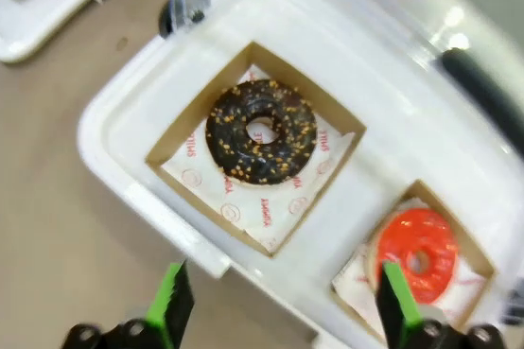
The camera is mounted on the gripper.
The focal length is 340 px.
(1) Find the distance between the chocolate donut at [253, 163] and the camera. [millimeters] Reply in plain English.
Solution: The chocolate donut at [253, 163] appears at a camera distance of 264mm.
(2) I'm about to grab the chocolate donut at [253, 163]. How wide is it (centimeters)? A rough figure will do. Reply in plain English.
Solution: Width-wise, the chocolate donut at [253, 163] comes in at 9cm.
